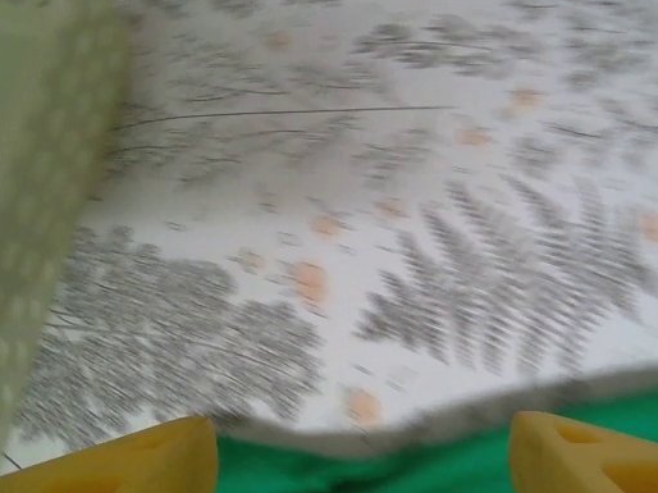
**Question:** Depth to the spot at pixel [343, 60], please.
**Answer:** 24.8 centimetres

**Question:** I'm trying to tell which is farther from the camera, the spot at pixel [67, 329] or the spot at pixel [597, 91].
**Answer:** The spot at pixel [597, 91]

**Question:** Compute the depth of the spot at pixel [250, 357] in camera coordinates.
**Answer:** 20.8 centimetres

